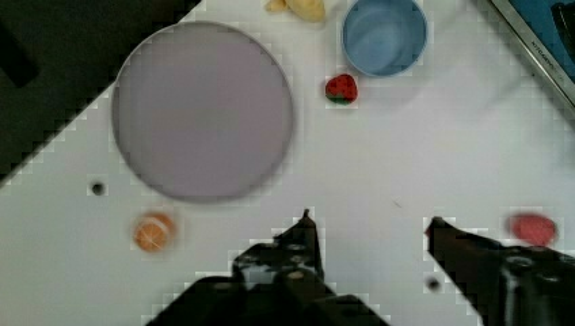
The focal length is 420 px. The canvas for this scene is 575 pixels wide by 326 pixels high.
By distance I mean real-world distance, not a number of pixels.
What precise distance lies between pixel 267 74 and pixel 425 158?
0.829 ft

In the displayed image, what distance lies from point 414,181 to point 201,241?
0.311 m

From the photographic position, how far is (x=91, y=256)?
1.892 feet

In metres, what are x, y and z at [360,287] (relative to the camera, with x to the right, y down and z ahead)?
(0.094, 0.182, 0.584)

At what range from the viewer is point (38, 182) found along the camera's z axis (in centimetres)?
57.6

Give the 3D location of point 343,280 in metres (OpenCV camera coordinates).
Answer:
(0.071, 0.173, 0.584)

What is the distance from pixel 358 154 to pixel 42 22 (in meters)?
1.119

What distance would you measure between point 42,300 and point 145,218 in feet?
0.596

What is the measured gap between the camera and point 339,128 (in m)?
0.589

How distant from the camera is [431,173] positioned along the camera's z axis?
59.2 centimetres

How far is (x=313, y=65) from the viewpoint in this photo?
589 mm

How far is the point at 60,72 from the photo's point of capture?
1.235 m

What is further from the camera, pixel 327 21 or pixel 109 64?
pixel 109 64

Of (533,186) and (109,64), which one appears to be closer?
(533,186)

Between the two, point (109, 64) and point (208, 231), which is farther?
point (109, 64)

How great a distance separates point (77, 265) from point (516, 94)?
26.06 inches

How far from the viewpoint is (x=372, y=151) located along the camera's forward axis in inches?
23.23

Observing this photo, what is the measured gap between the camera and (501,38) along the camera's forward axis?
23.58 inches

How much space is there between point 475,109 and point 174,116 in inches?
16.78

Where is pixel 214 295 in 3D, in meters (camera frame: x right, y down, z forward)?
(-0.019, 0.033, 0.099)

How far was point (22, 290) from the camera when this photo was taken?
0.574 metres
